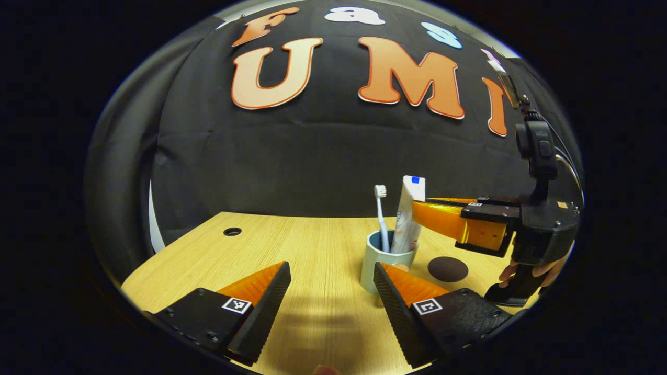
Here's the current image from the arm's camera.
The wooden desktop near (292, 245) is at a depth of 39.1 centimetres.
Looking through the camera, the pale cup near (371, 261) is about 22.3 centimetres away.
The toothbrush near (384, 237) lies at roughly 23.7 centimetres from the camera.
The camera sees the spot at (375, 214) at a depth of 57.0 centimetres.
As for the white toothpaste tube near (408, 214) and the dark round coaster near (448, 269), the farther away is the dark round coaster.
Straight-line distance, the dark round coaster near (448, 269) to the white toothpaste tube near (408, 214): 22.7 centimetres.
